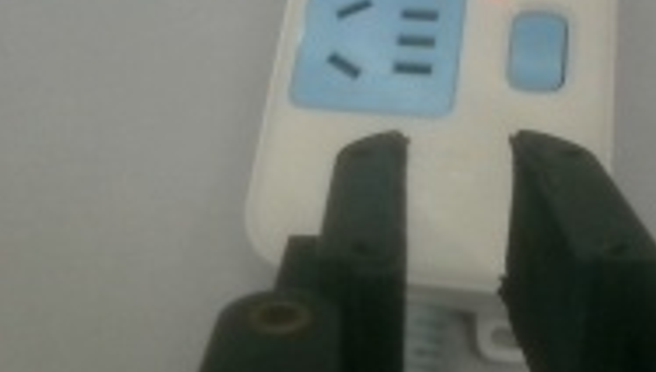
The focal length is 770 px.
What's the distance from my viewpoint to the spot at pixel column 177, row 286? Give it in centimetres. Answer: The camera is 18.3 centimetres from the spot at pixel column 177, row 286.
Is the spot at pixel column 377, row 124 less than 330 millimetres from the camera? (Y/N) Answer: Y
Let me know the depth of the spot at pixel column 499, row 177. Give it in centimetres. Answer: The depth is 14.8 centimetres.
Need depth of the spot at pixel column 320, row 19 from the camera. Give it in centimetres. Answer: I'd say 16.5 centimetres.
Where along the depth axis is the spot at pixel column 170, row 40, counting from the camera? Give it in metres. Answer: About 0.204 metres.
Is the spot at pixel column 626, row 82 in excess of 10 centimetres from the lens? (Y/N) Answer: Y
